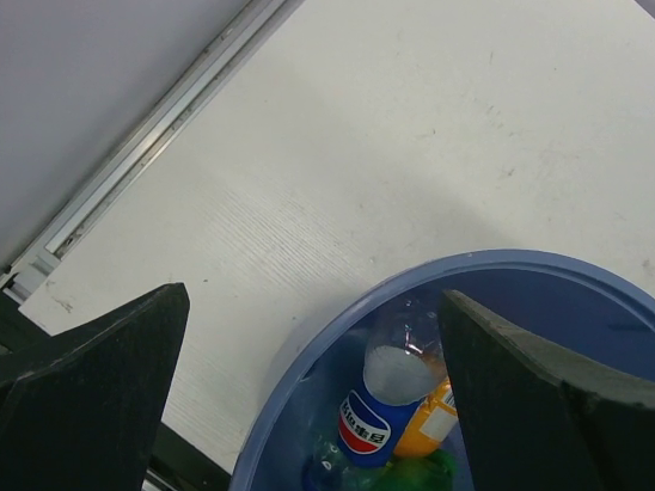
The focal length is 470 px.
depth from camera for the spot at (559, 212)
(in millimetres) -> 513 millimeters from the camera.
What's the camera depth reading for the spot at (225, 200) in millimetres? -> It's roughly 455 millimeters from the lens.
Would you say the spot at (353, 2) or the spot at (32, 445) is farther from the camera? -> The spot at (353, 2) is farther.
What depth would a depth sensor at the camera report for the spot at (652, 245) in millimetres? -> 528 millimeters from the camera.
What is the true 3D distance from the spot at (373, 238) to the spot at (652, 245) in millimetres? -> I'd say 326 millimeters.
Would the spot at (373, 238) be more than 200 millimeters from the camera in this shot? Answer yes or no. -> Yes.
